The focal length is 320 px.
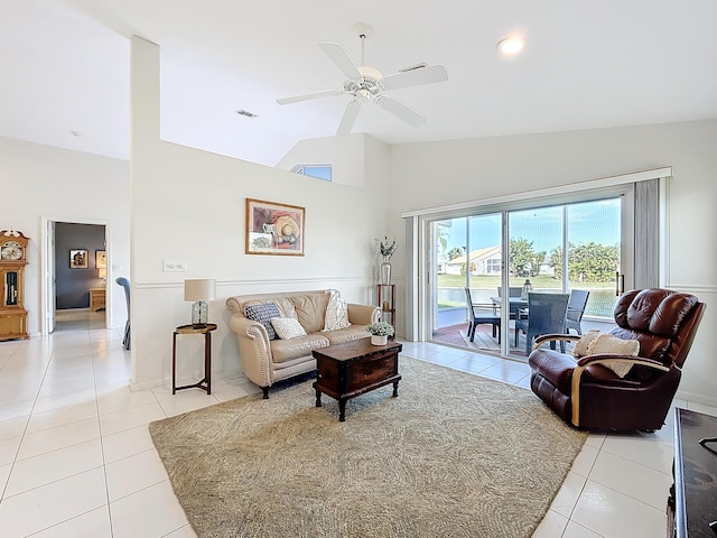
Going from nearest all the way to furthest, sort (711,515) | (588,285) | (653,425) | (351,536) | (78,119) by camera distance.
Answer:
(711,515), (351,536), (653,425), (588,285), (78,119)

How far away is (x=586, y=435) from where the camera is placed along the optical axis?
2.46 meters

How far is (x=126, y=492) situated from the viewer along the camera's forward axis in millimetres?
1808

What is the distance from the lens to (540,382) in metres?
2.99

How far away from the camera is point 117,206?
652cm

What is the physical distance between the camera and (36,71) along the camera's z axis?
3.71 m

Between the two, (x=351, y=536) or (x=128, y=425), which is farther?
(x=128, y=425)

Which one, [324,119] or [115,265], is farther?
[115,265]

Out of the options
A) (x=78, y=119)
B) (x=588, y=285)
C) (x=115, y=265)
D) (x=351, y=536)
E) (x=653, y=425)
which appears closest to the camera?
(x=351, y=536)

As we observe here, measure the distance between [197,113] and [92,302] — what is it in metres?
6.68

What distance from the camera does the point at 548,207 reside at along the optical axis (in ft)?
13.9

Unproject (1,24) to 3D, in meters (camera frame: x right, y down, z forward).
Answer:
(-3.29, -2.26, 2.96)

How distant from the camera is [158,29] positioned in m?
3.08

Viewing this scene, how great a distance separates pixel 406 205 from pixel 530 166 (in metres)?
2.07

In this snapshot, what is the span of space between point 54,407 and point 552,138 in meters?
6.01

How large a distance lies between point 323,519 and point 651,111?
4394mm

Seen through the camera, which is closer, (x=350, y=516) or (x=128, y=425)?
(x=350, y=516)

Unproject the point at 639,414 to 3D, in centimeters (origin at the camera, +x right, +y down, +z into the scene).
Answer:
(213, 110, 244)

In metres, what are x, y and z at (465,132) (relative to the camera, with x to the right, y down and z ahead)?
(1.53, -1.95, 4.60)

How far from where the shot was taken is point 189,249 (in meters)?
3.63

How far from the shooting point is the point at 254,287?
13.8 feet

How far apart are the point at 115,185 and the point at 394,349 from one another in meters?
6.76

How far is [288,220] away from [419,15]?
2821 millimetres
